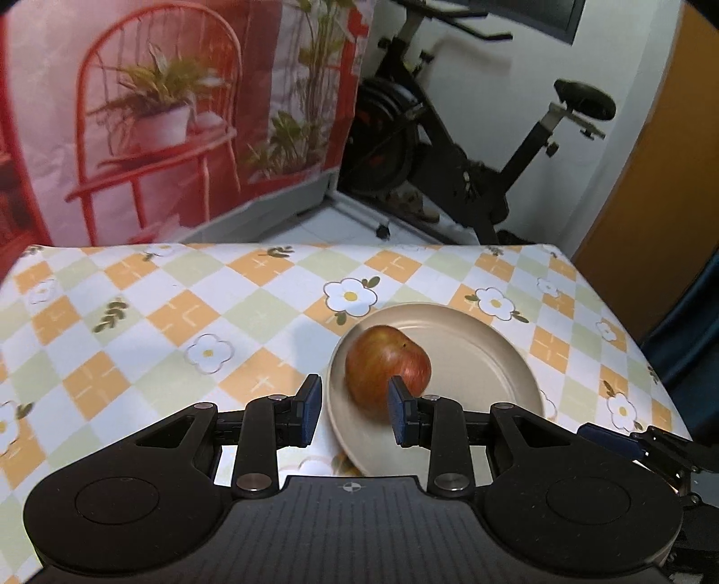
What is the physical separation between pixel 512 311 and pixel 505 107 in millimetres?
1104

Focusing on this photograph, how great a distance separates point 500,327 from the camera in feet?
1.182

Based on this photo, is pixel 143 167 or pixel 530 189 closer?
pixel 143 167

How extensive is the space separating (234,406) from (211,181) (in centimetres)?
72.2

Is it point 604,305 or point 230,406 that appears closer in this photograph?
point 230,406

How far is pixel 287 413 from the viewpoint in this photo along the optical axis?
107mm

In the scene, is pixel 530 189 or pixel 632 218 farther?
pixel 530 189

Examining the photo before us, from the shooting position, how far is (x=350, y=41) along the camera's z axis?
83.2 centimetres

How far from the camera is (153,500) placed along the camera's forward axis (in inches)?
1.88

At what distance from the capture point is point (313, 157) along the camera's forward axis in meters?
1.063

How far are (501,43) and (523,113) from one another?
307 mm

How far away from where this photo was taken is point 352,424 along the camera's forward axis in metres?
0.243

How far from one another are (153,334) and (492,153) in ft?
4.424

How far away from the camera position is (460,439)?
7.7 centimetres

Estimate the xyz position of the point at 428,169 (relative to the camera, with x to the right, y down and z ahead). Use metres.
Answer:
(0.281, -0.501, 1.157)

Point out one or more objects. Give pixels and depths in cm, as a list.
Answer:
- table [180,315]: 29.6 cm
- exercise bike [449,172]: 110.6 cm
- printed pink backdrop [157,112]: 53.4 cm
- beige plate [477,360]: 31.2 cm
- red apple [382,364]: 23.5 cm

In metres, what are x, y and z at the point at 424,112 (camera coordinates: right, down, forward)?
(0.254, -0.676, 1.030)

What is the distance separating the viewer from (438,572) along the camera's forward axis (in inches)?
1.45
